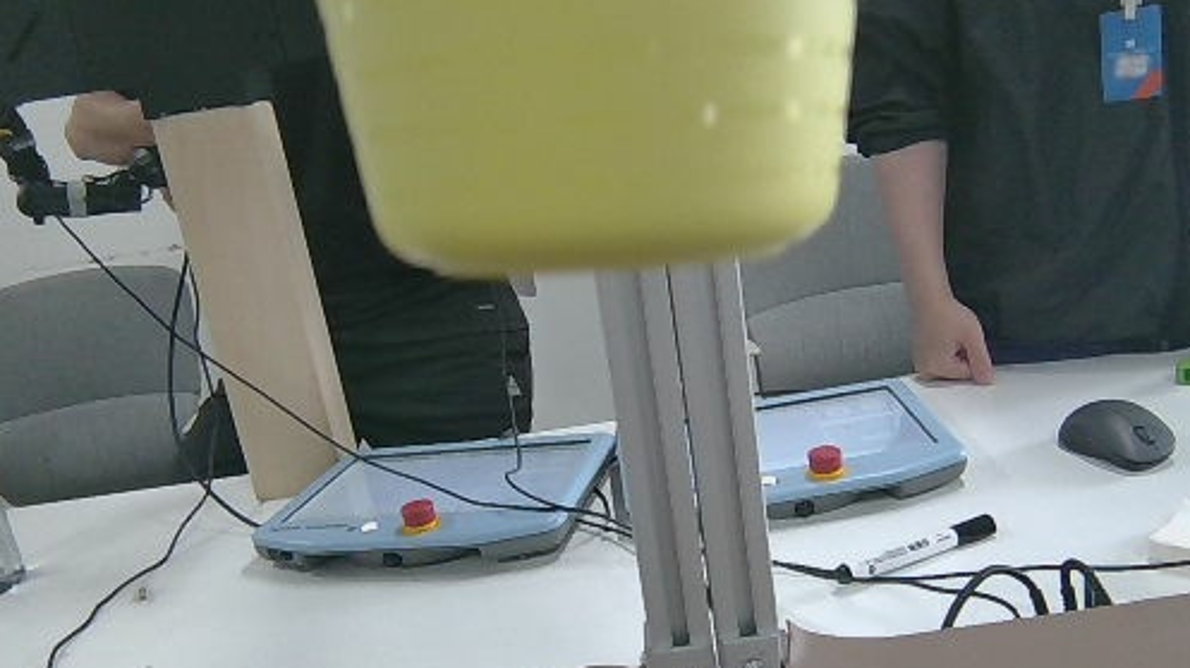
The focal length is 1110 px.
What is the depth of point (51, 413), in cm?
214.8
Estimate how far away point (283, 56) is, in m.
1.041
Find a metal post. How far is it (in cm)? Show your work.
Pixel: (681, 468)
Edge pixels: (625, 483), (758, 465)
Span in pixels = sqrt((758 - 625)^2 + (483 - 465)^2) = 134 px
Real span ≈ 6.1 cm
Depth = focal length * real span / span in pixels = 1110 * 6.1 / 134 = 50.5 cm
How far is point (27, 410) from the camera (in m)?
2.146
